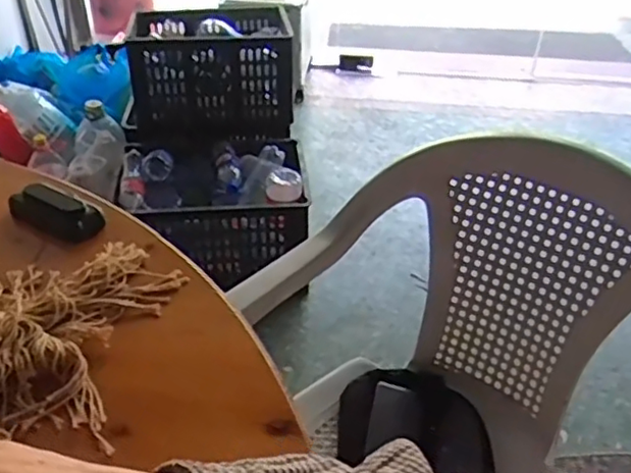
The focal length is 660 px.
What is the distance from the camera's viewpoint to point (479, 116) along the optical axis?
104.44 inches

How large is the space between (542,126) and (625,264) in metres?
2.000

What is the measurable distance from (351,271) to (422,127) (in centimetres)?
90.0

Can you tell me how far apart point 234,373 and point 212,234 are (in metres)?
1.133

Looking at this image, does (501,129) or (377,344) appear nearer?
(377,344)

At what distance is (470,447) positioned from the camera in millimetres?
932

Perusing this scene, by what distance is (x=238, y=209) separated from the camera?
158.5 centimetres

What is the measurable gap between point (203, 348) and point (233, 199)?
1089 mm

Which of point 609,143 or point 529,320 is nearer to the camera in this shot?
point 529,320

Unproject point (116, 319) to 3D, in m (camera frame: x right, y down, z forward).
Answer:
(-0.175, 0.073, 0.578)

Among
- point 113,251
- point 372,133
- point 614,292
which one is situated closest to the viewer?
point 113,251

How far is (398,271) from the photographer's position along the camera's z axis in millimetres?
1859

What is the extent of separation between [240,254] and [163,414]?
1186mm

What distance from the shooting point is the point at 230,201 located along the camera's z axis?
1.622 metres

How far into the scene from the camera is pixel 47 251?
26.46 inches

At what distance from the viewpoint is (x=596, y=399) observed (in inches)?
58.67

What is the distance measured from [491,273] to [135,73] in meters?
1.208

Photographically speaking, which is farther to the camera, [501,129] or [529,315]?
[501,129]

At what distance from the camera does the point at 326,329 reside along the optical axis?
5.448 feet

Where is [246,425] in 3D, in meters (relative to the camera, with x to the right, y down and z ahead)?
(-0.053, 0.143, 0.499)

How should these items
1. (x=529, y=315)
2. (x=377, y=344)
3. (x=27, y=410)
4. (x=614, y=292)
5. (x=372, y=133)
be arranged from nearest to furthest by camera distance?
(x=27, y=410)
(x=614, y=292)
(x=529, y=315)
(x=377, y=344)
(x=372, y=133)

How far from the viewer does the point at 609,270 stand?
82.0 centimetres

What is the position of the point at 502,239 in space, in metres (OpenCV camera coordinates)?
(0.259, 0.004, 0.909)
